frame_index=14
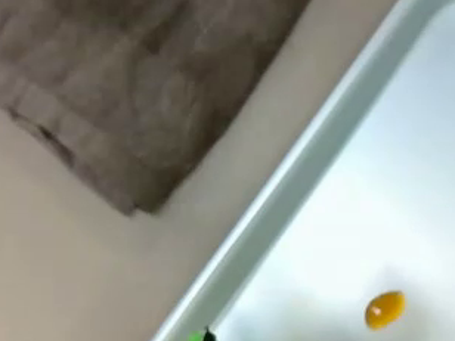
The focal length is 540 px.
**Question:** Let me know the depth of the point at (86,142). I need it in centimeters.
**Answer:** Approx. 24 centimetres

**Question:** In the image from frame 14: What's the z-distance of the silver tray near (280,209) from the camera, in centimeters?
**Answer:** Approx. 23 centimetres

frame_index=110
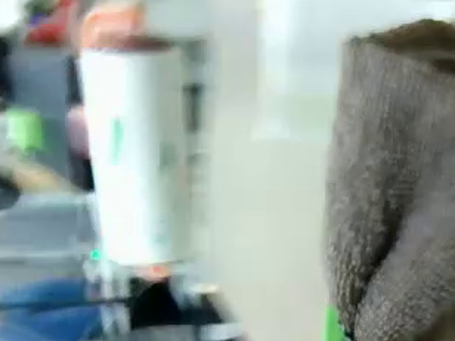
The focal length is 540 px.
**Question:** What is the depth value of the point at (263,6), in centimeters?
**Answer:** Approx. 56 centimetres

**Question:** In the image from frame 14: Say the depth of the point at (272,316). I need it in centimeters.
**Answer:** Approx. 24 centimetres

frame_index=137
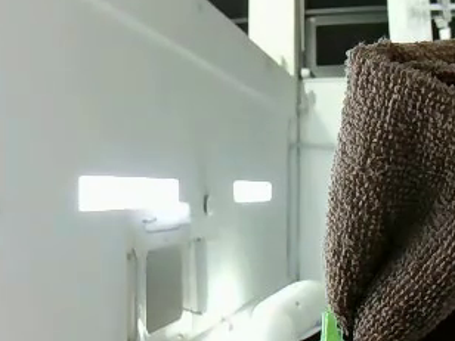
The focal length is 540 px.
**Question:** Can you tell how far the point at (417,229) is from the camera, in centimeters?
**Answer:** Approx. 11 centimetres

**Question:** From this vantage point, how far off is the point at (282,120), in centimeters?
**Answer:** Approx. 573 centimetres

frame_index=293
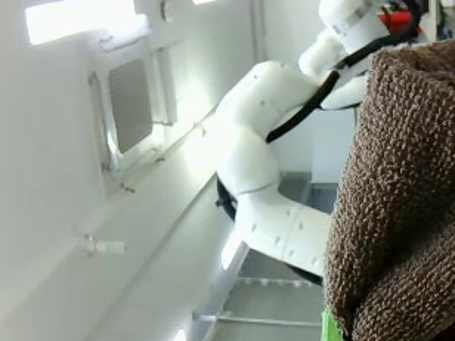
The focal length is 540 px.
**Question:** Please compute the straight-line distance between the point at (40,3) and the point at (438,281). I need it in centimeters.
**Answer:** Approx. 255 centimetres

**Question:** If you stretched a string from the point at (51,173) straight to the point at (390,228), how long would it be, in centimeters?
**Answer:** Approx. 249 centimetres

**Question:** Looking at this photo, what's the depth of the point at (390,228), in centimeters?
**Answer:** Approx. 11 centimetres

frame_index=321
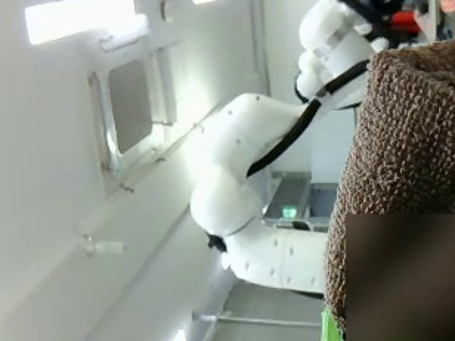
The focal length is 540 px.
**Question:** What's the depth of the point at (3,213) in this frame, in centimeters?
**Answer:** Approx. 213 centimetres

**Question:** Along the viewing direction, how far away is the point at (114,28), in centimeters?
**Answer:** Approx. 297 centimetres

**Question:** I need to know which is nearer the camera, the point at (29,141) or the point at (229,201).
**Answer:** The point at (229,201)

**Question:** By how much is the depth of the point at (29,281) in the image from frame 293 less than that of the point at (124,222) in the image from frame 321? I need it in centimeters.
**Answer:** 78 centimetres

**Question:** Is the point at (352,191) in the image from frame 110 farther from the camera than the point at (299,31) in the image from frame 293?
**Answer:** No

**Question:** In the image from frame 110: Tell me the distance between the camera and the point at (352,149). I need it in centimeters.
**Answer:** Approx. 12 centimetres

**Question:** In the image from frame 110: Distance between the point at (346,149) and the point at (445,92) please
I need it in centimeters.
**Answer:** Approx. 3 centimetres

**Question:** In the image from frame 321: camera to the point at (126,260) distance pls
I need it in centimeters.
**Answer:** Approx. 304 centimetres

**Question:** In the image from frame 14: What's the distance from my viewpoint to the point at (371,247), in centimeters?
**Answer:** Approx. 24 centimetres

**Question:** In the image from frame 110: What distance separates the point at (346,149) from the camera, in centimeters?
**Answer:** Approx. 13 centimetres

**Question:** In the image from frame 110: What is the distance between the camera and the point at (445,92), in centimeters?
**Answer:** Approx. 11 centimetres

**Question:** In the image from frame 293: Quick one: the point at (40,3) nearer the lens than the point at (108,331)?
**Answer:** Yes

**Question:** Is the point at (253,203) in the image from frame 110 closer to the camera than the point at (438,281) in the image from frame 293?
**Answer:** No

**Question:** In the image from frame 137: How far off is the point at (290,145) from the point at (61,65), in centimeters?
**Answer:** Approx. 379 centimetres

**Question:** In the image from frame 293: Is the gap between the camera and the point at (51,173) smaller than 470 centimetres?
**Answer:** Yes

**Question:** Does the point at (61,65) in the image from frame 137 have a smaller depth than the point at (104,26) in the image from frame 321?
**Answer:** Yes

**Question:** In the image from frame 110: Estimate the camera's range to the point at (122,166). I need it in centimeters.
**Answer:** Approx. 24 centimetres

